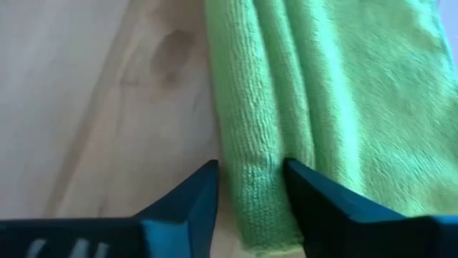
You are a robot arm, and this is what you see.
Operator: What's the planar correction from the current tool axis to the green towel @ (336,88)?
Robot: Right by 1.8 inches, then up by 1.3 inches
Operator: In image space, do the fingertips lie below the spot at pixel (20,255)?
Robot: No
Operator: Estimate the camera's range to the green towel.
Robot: 4.8 inches
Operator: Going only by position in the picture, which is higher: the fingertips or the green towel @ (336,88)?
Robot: The green towel @ (336,88)
